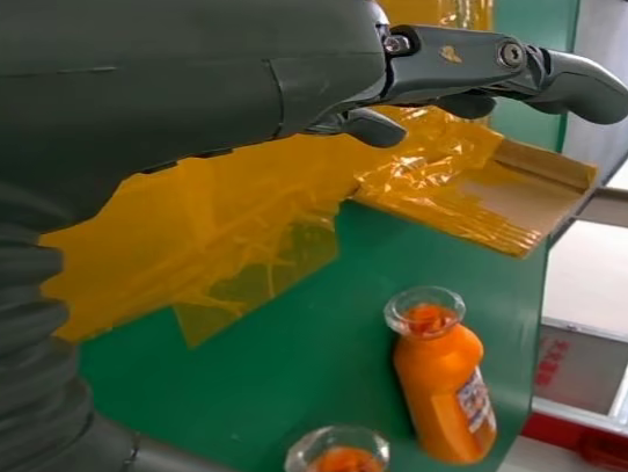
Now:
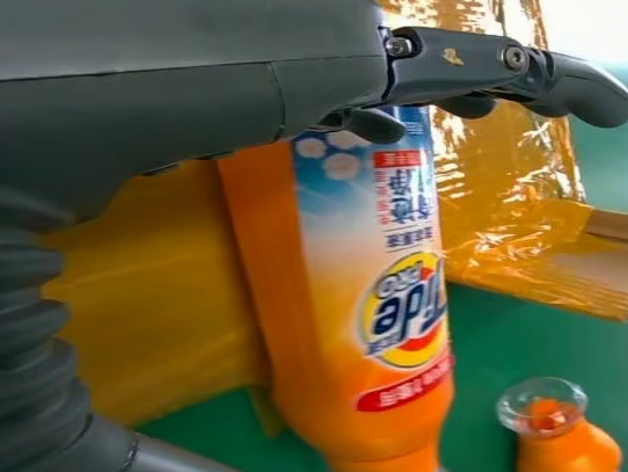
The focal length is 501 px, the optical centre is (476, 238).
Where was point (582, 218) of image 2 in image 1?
[491, 145]
